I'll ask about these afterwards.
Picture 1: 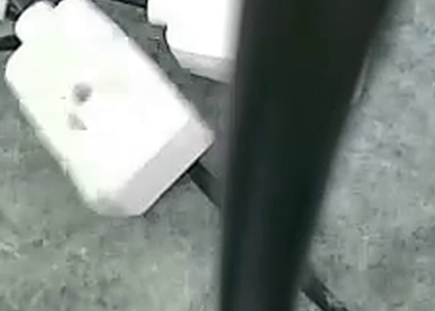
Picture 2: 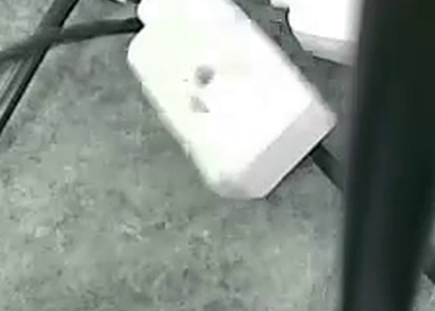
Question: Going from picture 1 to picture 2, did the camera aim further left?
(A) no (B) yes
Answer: B

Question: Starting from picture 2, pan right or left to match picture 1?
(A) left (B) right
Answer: B

